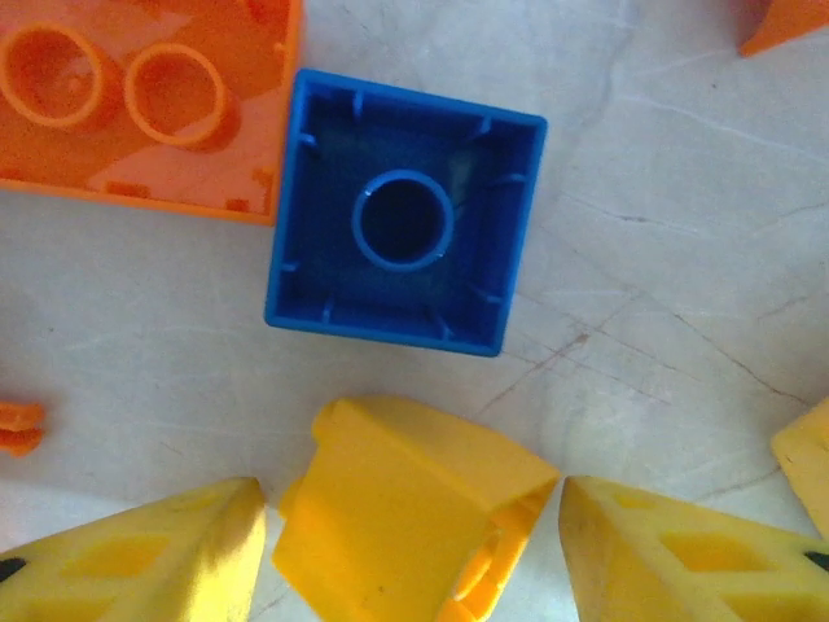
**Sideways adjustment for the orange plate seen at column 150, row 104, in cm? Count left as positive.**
3.7

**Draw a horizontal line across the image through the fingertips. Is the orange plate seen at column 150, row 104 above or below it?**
above

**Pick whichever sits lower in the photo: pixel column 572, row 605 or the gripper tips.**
pixel column 572, row 605

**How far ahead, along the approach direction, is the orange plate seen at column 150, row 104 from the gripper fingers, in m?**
0.009

